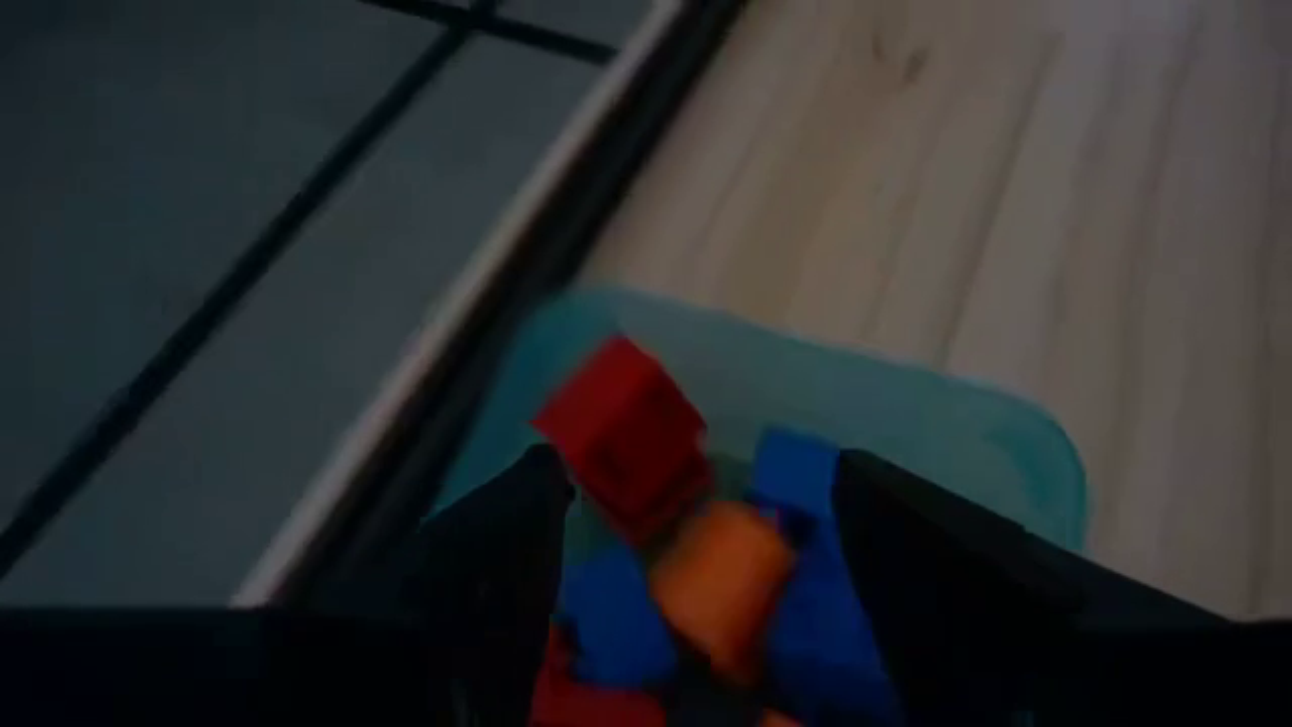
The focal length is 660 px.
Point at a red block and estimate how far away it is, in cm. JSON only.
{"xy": [622, 425], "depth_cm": 14.8}
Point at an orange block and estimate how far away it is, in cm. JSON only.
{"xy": [717, 576], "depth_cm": 15.5}
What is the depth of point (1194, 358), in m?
0.207
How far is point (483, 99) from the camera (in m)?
1.534
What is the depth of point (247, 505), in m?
1.117
